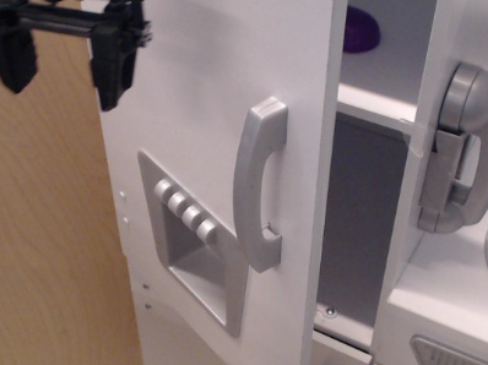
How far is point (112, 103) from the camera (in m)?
0.394
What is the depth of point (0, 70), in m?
0.403
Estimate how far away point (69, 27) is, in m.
0.378
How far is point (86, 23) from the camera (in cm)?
37.3
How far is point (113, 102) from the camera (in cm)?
39.4
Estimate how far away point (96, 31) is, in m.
0.363
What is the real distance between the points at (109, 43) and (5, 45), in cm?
6.5
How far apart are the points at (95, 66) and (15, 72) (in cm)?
5.6
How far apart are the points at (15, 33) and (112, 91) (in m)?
0.067
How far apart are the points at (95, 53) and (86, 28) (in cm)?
1.4
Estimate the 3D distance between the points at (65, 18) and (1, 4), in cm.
3.8
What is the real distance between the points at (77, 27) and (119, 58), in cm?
2.7
